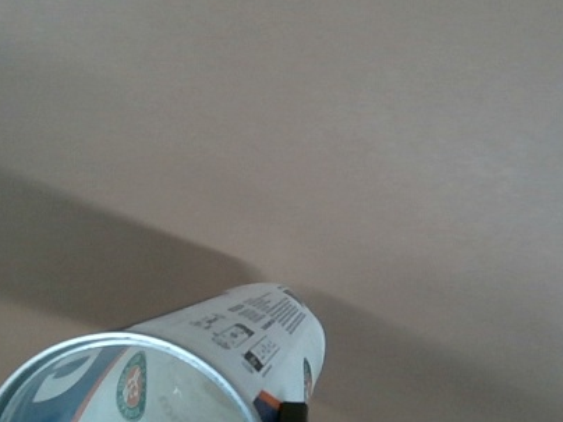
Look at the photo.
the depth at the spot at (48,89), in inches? roughly 13.3 in
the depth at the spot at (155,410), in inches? roughly 8.1 in
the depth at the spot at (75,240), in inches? roughly 13.9 in
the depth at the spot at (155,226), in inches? roughly 14.0 in
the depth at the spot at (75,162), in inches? roughly 13.6 in
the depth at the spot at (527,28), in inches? roughly 13.9 in
